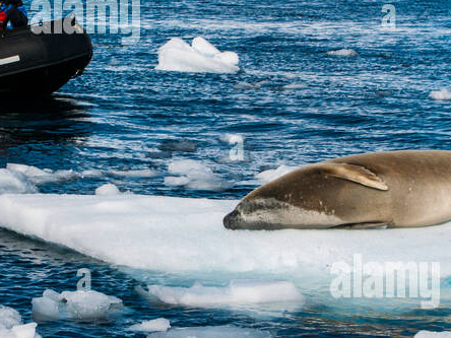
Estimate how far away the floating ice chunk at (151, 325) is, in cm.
653.1
